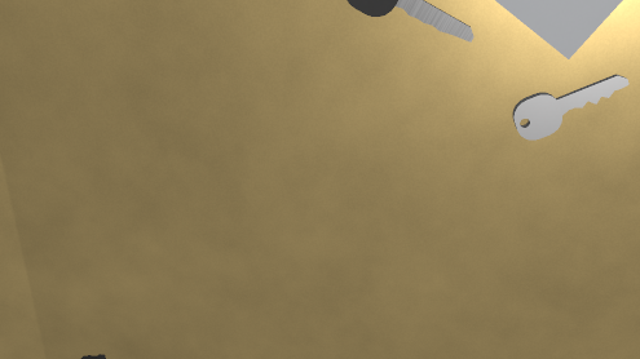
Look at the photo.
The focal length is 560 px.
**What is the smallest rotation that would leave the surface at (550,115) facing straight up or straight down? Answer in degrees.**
0

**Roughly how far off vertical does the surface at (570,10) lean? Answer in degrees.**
90

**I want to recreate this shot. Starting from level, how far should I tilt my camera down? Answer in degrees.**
65

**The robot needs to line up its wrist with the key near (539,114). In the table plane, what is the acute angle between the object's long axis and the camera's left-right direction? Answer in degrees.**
26

